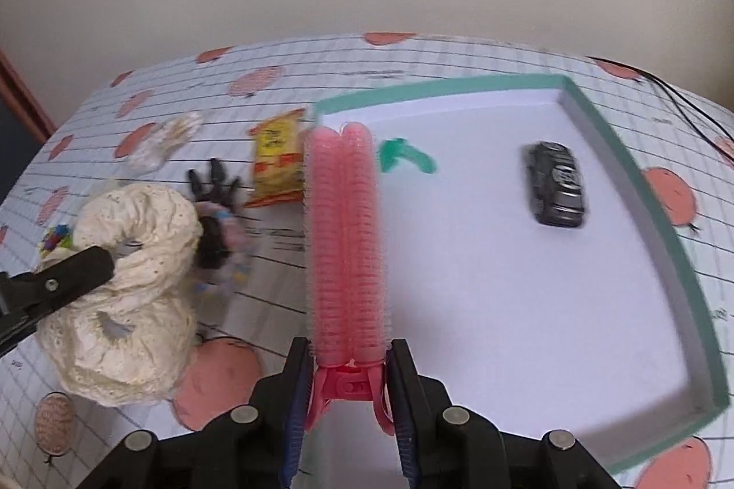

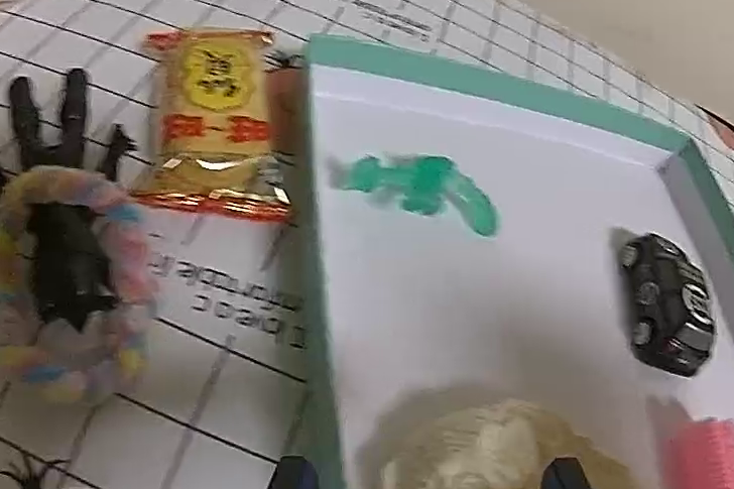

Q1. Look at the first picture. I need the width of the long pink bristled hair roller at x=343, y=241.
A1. From the image, the width of the long pink bristled hair roller at x=343, y=241 is estimated at 2.3 centimetres.

